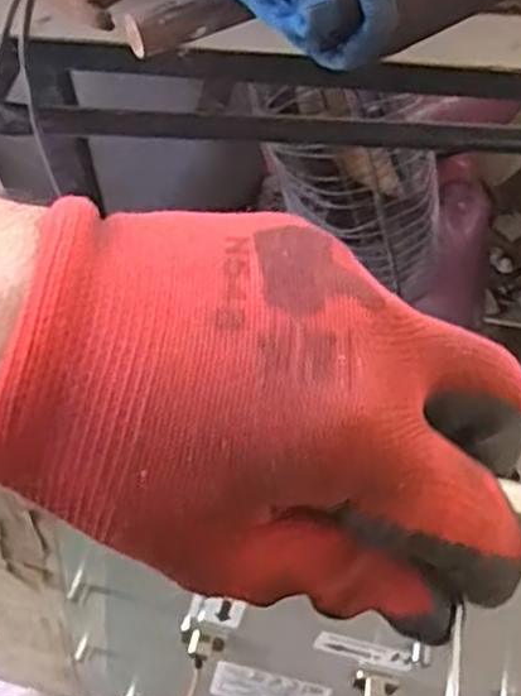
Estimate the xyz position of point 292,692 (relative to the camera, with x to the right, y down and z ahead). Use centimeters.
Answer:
(1.6, 15.0, 38.6)

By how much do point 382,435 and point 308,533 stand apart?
4.0 centimetres

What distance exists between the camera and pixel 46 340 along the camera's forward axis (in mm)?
177

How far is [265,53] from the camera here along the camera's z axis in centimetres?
34.4

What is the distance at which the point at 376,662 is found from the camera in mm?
333

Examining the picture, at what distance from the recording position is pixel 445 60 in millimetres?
332

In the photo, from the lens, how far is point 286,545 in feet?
0.660

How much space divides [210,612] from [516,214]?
41.20 inches

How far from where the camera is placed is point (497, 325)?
1.118m

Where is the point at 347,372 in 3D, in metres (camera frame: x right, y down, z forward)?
(0.018, 0.005, 0.175)

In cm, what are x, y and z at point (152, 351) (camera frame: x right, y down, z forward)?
(-2.1, 0.0, 17.9)

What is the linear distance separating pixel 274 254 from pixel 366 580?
0.081 m

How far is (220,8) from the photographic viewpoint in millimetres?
297

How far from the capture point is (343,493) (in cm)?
18.2

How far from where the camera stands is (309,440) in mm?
172
